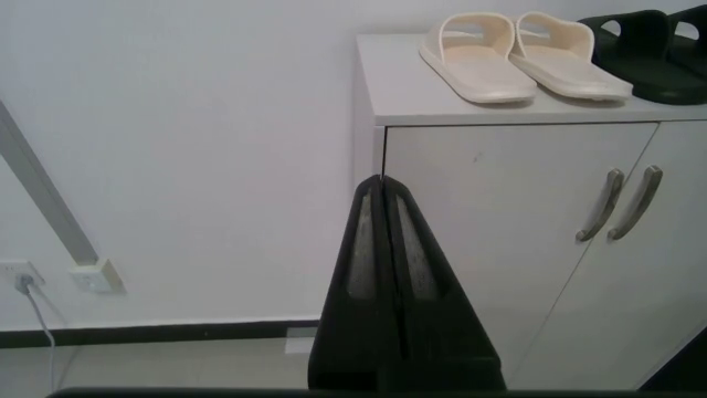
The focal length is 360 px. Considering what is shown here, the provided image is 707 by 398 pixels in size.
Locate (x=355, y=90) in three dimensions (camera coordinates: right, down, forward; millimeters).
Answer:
(7, -178, 554)

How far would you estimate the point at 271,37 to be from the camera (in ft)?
1.844

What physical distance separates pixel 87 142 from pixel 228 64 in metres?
0.301

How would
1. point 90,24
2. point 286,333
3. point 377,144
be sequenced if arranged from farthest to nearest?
1. point 286,333
2. point 90,24
3. point 377,144

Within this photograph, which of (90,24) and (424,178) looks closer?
(424,178)

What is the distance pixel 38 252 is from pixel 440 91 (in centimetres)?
90.7

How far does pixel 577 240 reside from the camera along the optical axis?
0.439m

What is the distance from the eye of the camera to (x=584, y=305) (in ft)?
1.732

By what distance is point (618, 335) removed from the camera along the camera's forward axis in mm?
587

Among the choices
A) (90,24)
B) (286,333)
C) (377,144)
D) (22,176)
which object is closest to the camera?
(377,144)

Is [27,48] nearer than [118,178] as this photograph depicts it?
Yes

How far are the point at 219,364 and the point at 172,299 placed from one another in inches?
8.55

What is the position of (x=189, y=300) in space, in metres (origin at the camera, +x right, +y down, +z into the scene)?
(-0.408, 0.241, 0.904)

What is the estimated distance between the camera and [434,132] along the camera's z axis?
0.328 meters

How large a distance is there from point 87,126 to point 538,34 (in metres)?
0.717

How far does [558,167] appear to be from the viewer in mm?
368

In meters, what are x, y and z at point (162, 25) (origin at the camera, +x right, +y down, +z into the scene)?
(-0.286, -0.274, 0.541)

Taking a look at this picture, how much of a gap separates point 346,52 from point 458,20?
0.731 feet

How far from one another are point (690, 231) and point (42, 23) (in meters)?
0.949

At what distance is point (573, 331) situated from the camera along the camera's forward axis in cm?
56.9

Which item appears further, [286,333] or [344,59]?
[286,333]

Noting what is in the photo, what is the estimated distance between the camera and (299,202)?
2.432 ft

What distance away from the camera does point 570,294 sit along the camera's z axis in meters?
0.509
